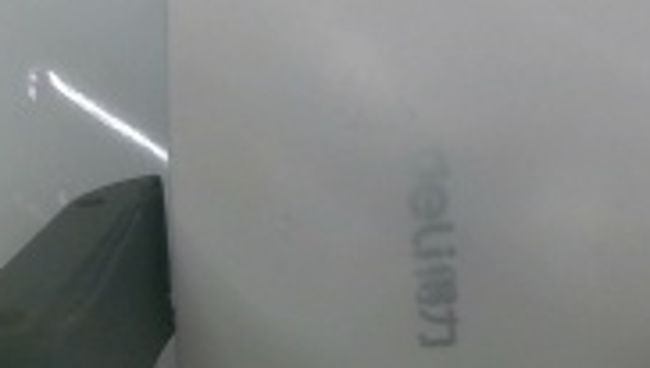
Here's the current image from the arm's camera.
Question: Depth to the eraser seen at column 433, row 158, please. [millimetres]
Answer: 82 mm.

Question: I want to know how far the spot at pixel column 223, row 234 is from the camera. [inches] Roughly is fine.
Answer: 3 in.

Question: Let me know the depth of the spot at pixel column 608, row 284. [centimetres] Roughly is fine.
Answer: 8 cm.

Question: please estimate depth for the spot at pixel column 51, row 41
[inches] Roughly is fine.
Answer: 5 in.

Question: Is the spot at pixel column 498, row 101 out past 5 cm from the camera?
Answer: Yes.

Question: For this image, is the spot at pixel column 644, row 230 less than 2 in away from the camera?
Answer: No.

